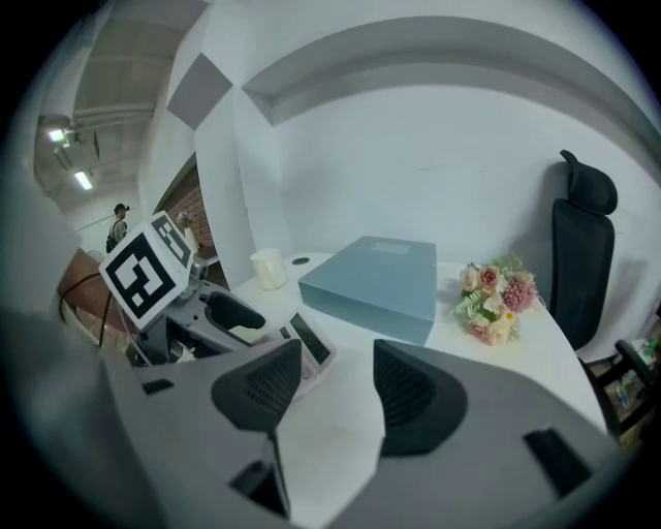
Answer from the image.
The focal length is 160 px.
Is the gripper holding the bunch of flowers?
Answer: No, the flowers are lying on the table, away from the gripper.
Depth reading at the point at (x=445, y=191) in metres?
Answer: 0.407 meters.
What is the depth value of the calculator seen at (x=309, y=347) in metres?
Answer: 0.188 meters.
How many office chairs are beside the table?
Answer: One chair
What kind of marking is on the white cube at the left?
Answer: It has black and white square patterns, like printed tracking markers.
